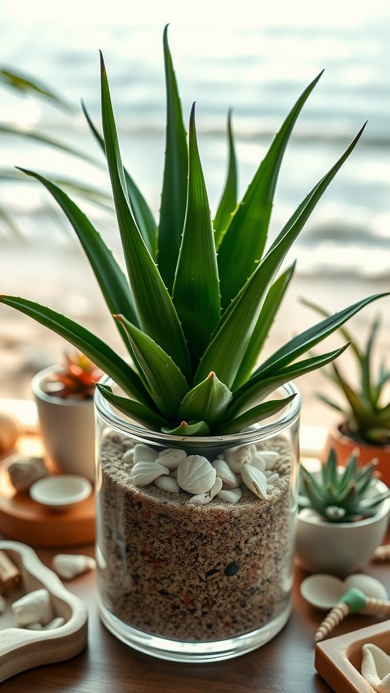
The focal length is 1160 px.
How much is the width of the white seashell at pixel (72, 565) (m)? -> ~0.017 m.
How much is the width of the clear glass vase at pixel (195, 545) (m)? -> ~0.119 m.
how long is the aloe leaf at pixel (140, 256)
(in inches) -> ~7.5 in.
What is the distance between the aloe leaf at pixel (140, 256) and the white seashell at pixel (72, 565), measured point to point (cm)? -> ~25.6 cm.
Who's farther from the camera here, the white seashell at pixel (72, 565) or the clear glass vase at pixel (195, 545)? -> The white seashell.
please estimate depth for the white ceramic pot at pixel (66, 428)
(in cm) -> ~88.3 cm.
